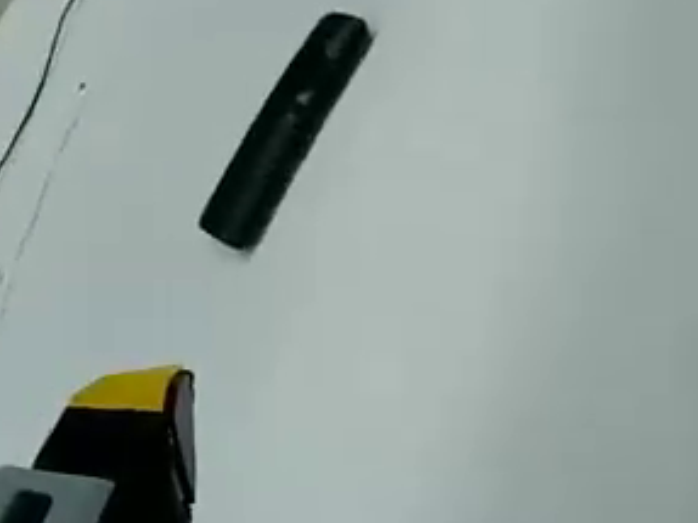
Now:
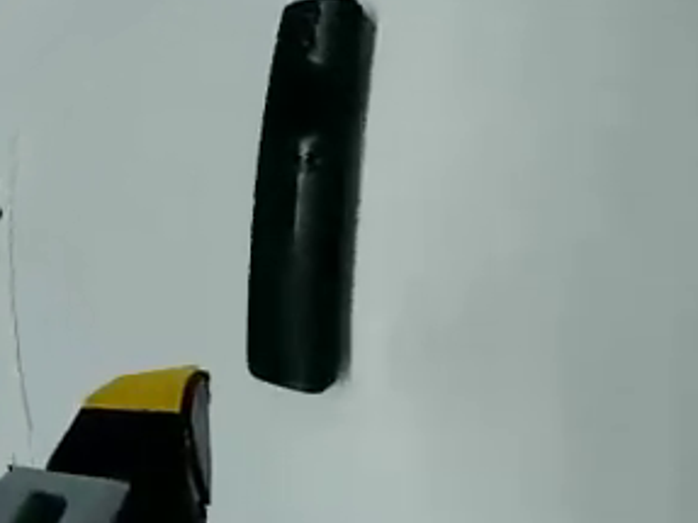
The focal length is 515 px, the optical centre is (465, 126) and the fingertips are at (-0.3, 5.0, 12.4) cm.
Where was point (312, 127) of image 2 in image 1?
[312, 87]
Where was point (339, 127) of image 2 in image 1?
[322, 99]
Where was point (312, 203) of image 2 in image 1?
[285, 141]
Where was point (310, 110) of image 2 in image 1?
[313, 79]
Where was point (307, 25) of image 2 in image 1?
[332, 31]
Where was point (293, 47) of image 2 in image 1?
[318, 42]
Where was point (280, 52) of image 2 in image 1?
[308, 43]
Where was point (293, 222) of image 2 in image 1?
[265, 151]
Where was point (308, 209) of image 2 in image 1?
[280, 144]
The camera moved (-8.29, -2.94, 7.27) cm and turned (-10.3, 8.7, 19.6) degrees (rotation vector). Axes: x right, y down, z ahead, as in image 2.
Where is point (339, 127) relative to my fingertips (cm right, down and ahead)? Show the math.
Match in image 1: (322, 99)
Lens distortion: small
Corrected for the turn = (322, 99) rotated by (10.3, -8.7, -19.6) degrees = (214, 70)
Parallax in x = 214 - 339 = -125 px
Pixels from centre = 214 - 465 = -251 px
Depth = (focal length * move right - pixels from centre * move ahead) / parallax = (515 * (-8.29) - (-251) * 7.27) / (-125) = (-4269.35 - (-1824.77)) / (-125) = -2444.58 / (-125) = 19.6 cm
Right of the camera = (x - centre x) * depth / focal length = (339 - 465) * 19.6 / 515 = -4.8 cm
Down from the camera = (y - centre y) * depth / focal length = (127 - 126) * 19.6 / 515 = 0.0 cm
From the fingertips = (right, down, depth) - fingertips = (-4.8, 0.0, 19.6) - (-0.3, 5.0, 12.4) = (-4.5, -5.0, 7.2) cm
Between the fingers? no
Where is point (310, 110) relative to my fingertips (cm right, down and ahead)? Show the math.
Match in image 1: (313, 79)
Lens distortion: small
Corrected for the turn = (313, 79) rotated by (10.3, -8.7, -19.6) degrees = (195, 52)
Parallax in x = 195 - 310 = -115 px
Pixels from centre = 195 - 465 = -270 px
Depth = (focal length * move right - pixels from centre * move ahead) / parallax = (515 * (-8.29) - (-270) * 7.27) / (-115) = (-4269.35 - (-1962.9)) / (-115) = -2306.45 / (-115) = 20.1 cm
Right of the camera: about -6.3 cm
Down from the camera: about -0.6 cm
From the fingertips = (right, down, depth) - fingertips = (-6.3, -0.6, 20.1) - (-0.3, 5.0, 12.4) = (-6.0, -5.6, 7.7) cm
Between the fingers? no
